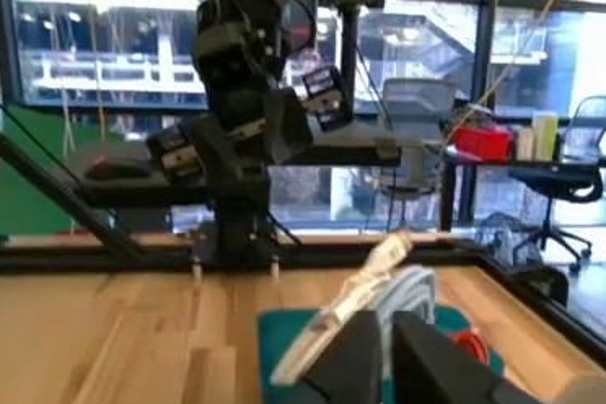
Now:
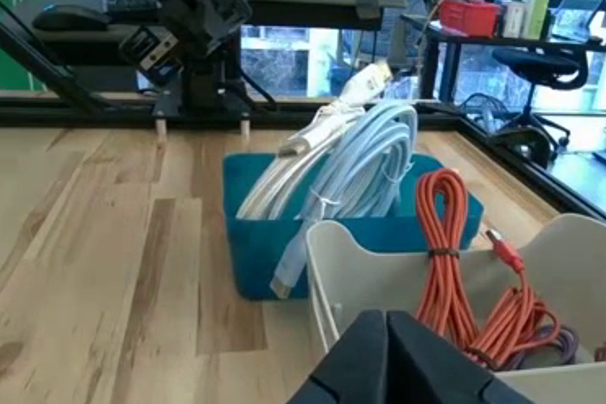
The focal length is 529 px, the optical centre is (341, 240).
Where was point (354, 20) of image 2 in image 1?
[374, 158]
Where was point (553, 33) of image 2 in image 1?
[564, 153]
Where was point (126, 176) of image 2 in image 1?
[164, 324]
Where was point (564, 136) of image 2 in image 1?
[586, 247]
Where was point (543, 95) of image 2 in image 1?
[561, 207]
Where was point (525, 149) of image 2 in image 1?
[545, 286]
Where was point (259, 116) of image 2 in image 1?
[288, 258]
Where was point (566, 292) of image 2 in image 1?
out of view
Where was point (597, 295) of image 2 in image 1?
out of view
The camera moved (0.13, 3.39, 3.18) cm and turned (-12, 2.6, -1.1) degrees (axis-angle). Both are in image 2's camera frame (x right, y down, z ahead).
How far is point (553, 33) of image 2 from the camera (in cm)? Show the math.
In image 1: (564, 153)
Lens distortion: small
With the camera's turn undone = (564, 153) rotated by (12, -2.6, 1.1) degrees = (551, 41)
Parallax in y = 41 - 33 = 8 px, too small to triangulate
Depth: about 259.5 cm
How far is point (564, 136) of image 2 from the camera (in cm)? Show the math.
In image 1: (586, 247)
Lens distortion: small
With the camera's turn undone = (586, 247) rotated by (12, -2.6, 1.1) degrees = (562, 140)
Parallax in y = 140 - 136 = 4 px, too small to triangulate
Depth: about 371.9 cm
